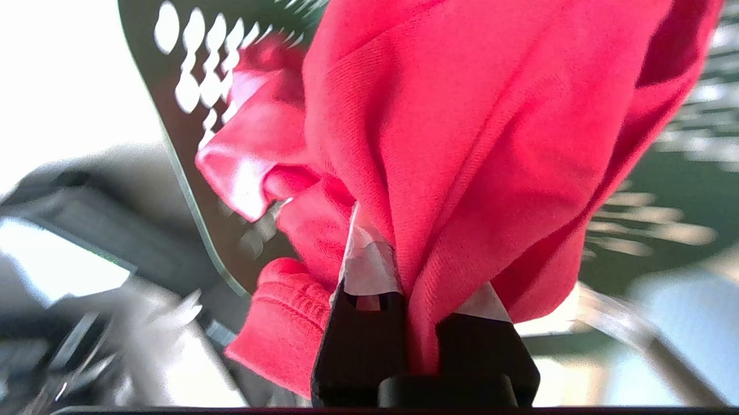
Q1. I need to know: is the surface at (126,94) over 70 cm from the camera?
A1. No.

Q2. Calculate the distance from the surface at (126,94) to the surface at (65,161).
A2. 14.1 cm.

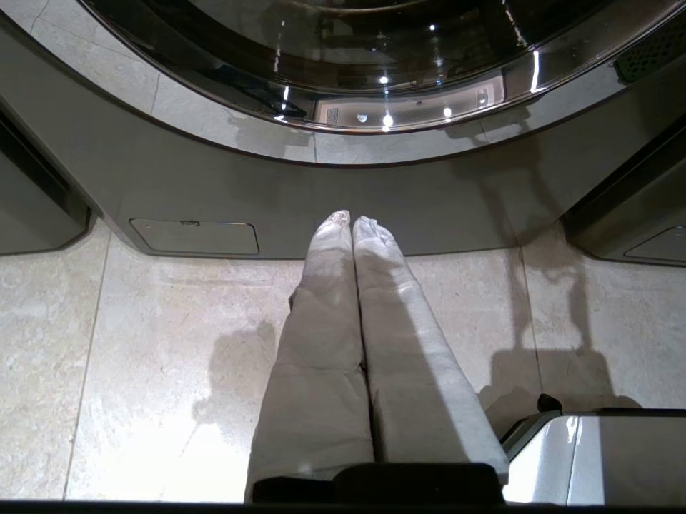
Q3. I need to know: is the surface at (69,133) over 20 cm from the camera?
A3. Yes.

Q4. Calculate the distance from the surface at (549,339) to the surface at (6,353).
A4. 81.7 cm.

